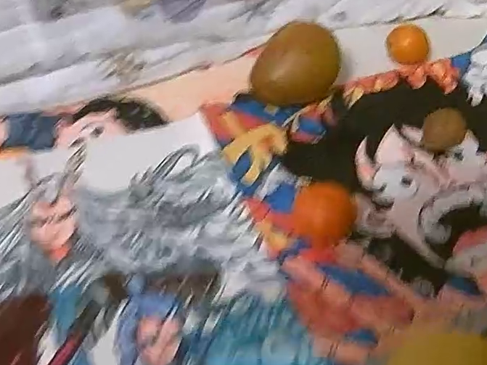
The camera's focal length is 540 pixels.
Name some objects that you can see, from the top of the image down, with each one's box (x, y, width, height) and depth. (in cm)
brown oval fruit: [250, 22, 91, 84], 33.6 cm
small orange fruit: [386, 24, 44, 41], 38.7 cm
small brown nut: [422, 107, 45, 45], 32.5 cm
small orange fruit: [290, 182, 66, 65], 27.8 cm

